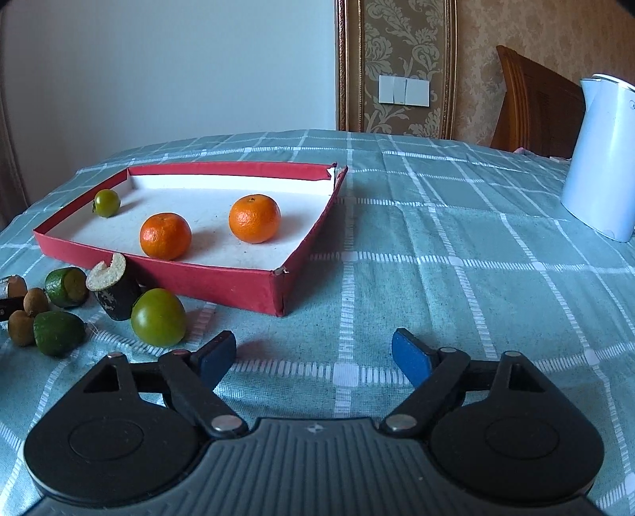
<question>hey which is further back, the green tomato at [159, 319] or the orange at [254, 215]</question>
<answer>The orange is the more distant one.</answer>
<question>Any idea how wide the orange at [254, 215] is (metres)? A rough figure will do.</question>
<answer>About 0.04 m across.</answer>
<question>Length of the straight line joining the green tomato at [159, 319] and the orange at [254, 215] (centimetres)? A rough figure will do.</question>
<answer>Looks like 11 cm.</answer>
